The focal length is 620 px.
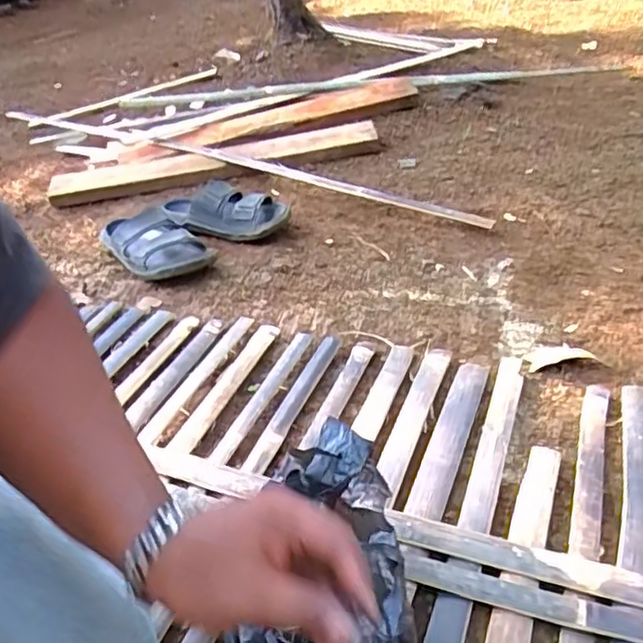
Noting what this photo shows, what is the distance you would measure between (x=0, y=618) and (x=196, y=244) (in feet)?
2.57

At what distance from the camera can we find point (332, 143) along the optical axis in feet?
4.62

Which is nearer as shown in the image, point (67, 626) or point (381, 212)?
point (67, 626)

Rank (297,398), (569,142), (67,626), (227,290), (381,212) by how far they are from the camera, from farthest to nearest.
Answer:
1. (569,142)
2. (381,212)
3. (227,290)
4. (297,398)
5. (67,626)

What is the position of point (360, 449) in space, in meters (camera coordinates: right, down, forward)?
(0.030, 0.099, 0.483)

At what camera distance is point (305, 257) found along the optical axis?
3.528ft

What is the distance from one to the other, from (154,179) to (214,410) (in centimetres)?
86.2

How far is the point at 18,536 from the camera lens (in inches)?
15.68

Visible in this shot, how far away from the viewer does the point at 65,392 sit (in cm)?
37.2

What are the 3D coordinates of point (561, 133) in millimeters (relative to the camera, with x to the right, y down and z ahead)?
(520, -408, 1352)

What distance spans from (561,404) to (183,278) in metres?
0.62

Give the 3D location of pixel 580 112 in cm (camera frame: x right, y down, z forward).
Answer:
(60.5, -48.8, 145.5)

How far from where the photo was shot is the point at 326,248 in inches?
43.13

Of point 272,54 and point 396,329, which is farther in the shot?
point 272,54

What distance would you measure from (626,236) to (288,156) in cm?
75.8

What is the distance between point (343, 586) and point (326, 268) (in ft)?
2.40

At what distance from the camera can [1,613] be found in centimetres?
36.4

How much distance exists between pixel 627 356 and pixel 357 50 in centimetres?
141.0

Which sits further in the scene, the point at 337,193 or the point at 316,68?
the point at 316,68

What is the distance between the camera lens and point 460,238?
3.534ft

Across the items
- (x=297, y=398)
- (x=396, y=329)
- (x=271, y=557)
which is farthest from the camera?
(x=396, y=329)

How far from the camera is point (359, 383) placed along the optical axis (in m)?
0.79

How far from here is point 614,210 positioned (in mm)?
1078
